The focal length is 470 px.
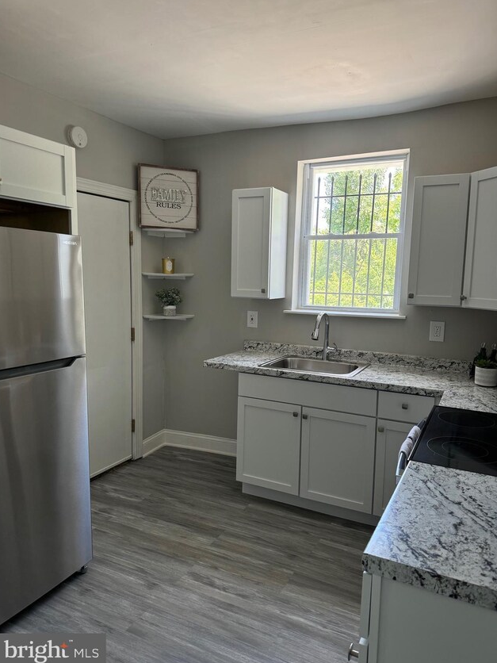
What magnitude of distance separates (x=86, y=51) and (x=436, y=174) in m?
2.11

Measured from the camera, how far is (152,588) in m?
2.22

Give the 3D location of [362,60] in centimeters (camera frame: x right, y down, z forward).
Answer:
(57, -134, 231)

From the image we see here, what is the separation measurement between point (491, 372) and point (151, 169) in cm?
270

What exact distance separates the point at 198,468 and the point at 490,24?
10.5 ft

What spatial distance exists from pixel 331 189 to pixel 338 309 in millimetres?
881

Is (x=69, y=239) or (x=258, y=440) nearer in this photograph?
(x=69, y=239)

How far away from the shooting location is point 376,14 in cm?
189

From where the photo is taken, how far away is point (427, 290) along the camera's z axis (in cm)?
281

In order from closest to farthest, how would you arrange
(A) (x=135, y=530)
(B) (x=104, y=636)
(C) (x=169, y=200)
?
(B) (x=104, y=636)
(A) (x=135, y=530)
(C) (x=169, y=200)

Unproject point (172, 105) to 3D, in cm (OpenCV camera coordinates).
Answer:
(-49, -146, 302)

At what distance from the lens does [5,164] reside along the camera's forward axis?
6.30 ft

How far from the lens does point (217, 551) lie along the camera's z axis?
2.52m

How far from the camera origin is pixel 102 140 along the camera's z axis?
323 cm

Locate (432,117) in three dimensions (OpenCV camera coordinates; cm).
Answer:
(116, -135, 294)

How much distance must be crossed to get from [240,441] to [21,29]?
2.51 m

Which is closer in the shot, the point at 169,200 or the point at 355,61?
the point at 355,61

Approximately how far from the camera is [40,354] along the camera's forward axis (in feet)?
6.50

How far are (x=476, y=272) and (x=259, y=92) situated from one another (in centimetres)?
163

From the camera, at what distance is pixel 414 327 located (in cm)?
310

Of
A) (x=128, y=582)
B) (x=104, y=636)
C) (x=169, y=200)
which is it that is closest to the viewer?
(x=104, y=636)

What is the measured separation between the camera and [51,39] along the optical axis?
7.05 ft
